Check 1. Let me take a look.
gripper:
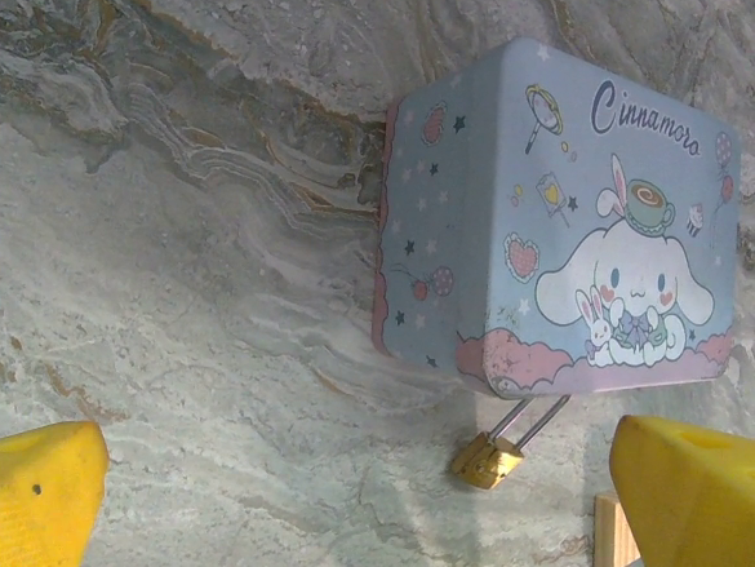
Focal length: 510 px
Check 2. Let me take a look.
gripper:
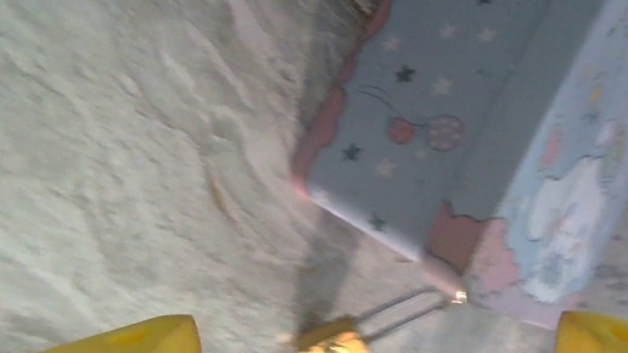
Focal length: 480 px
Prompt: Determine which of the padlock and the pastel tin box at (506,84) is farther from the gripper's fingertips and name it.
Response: padlock

